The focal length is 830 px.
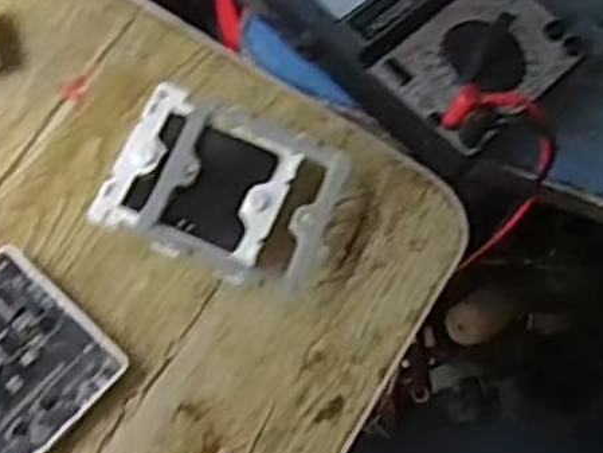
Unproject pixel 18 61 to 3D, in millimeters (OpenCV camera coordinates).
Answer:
(-157, -92, 454)

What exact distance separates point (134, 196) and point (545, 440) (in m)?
0.57

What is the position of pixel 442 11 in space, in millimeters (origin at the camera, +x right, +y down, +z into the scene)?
(77, -118, 468)

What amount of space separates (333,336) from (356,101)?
0.14m

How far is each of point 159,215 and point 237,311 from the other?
6.3 centimetres

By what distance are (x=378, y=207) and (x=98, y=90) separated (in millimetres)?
165

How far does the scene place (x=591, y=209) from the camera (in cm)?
48.1

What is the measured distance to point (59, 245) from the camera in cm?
41.2

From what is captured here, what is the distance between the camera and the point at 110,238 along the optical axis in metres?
0.42

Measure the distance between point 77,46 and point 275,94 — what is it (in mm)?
115

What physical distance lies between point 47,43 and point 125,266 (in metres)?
0.14

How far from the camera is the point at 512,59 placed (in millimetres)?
460

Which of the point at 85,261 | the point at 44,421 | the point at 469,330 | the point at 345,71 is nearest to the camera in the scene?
the point at 44,421

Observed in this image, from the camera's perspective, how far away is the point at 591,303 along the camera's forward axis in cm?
82.3

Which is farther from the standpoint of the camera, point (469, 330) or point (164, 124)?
point (469, 330)

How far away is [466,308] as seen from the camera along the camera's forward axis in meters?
0.70

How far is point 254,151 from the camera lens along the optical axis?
1.375 feet

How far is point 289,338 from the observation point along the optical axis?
1.355 feet

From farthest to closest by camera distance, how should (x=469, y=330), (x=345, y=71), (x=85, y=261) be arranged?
1. (x=469, y=330)
2. (x=345, y=71)
3. (x=85, y=261)

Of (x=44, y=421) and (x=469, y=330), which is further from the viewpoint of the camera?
(x=469, y=330)

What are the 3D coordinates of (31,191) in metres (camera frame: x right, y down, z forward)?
(-0.140, -0.018, 0.424)

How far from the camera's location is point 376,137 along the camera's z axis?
1.512 feet

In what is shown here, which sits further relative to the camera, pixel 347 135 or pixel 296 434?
pixel 347 135
